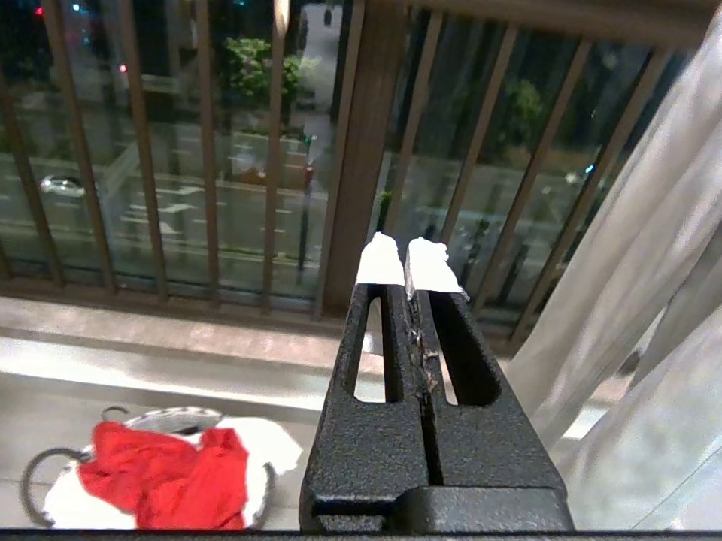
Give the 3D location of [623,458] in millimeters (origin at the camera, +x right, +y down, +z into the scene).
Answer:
(224, 161, 416)

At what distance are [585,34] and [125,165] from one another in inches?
34.48

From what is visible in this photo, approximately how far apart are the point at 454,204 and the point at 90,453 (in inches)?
33.23

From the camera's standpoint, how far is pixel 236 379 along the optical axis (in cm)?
125.8

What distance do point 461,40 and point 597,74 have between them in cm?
24.6

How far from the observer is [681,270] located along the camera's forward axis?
1.491 ft

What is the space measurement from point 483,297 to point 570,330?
1.696 feet

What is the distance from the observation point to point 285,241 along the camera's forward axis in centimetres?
111.9

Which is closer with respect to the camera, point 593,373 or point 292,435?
point 593,373

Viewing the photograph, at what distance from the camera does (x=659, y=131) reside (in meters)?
0.525

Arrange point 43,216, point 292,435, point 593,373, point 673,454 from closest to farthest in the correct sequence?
point 673,454 < point 593,373 < point 43,216 < point 292,435

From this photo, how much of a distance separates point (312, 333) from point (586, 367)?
30.23 inches

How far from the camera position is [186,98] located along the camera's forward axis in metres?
0.897

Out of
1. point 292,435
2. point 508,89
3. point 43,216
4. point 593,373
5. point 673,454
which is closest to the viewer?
point 673,454

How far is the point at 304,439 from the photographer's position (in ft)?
4.244

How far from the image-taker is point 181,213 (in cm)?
107.0

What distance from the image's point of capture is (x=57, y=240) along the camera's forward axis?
1126 millimetres

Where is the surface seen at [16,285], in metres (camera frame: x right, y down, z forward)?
(-0.840, 0.038, 1.187)

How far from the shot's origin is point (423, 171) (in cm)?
98.1

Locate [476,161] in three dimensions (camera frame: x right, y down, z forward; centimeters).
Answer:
(22.6, -21.2, 96.1)

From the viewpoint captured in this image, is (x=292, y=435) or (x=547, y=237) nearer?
(x=547, y=237)

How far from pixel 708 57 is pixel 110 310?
1.249m
